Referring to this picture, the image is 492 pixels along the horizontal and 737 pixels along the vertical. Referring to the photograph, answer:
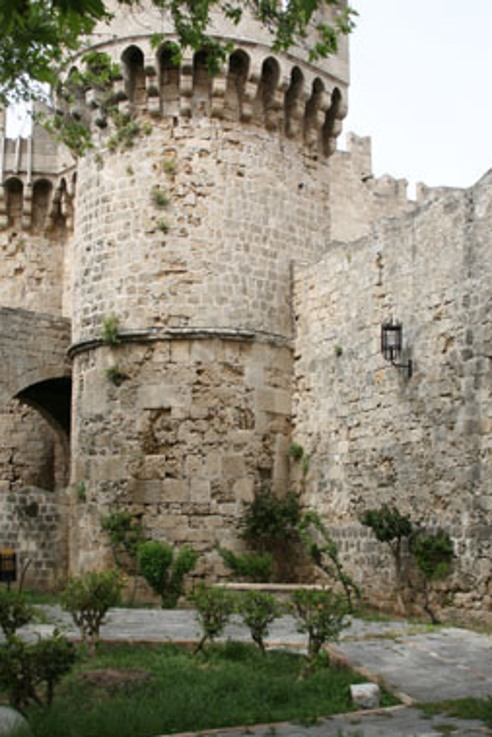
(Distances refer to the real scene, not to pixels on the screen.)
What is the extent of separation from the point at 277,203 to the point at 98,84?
354 centimetres

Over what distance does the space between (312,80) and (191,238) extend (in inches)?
144

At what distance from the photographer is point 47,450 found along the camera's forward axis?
21519 millimetres

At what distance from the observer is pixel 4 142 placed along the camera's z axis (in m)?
20.6

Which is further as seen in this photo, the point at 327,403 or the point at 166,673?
the point at 327,403

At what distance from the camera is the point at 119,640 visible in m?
9.07

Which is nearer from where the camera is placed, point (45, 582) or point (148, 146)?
point (148, 146)

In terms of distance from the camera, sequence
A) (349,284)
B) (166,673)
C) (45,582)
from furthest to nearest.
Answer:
(45,582) > (349,284) > (166,673)

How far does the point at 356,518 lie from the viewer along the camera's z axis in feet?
44.4

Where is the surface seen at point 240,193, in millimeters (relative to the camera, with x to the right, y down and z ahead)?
(-101, -2926, 15503)

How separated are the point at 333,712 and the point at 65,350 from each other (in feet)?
41.6

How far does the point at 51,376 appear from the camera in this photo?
17.7 m

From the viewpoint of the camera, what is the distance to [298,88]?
16015mm

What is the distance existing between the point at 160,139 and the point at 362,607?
27.0ft

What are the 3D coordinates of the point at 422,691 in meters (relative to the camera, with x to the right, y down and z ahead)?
(1.32, 2.42, 6.91)

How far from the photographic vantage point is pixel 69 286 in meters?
20.4

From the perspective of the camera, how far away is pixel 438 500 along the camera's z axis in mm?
11873

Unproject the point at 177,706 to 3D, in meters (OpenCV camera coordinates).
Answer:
(-0.46, 2.30, 6.23)

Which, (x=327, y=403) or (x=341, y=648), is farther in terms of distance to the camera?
(x=327, y=403)

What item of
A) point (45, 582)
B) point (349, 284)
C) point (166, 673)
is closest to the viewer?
point (166, 673)

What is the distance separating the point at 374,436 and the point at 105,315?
501cm

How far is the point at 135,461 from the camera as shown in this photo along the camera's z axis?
14.7 m

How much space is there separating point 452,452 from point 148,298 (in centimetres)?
587
